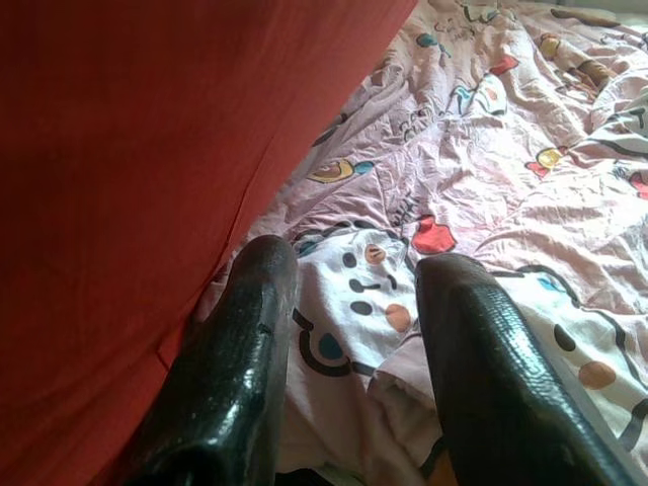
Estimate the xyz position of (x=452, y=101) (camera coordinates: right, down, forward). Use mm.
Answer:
(228, -252, 728)

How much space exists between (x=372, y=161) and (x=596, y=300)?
0.328 m

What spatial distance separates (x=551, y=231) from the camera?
1.481 feet

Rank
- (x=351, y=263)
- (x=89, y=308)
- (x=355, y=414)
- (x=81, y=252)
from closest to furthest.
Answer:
(x=81, y=252)
(x=89, y=308)
(x=355, y=414)
(x=351, y=263)

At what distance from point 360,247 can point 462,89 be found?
0.471m

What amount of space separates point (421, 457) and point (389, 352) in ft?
0.296

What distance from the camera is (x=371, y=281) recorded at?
17.27 inches

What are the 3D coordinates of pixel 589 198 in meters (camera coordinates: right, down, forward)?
(0.326, -0.054, 0.497)

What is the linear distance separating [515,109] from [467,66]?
0.179m

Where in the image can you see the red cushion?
(152, 151)

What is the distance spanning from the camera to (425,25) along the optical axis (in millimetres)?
944

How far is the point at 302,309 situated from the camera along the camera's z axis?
16.23 inches

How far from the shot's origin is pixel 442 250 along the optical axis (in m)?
0.491

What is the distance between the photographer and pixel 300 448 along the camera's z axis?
0.395 meters

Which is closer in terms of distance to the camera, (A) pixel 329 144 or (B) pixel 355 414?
(B) pixel 355 414

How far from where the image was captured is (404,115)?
2.253 feet

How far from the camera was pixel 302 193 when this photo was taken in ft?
1.816

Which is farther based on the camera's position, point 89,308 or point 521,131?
point 521,131
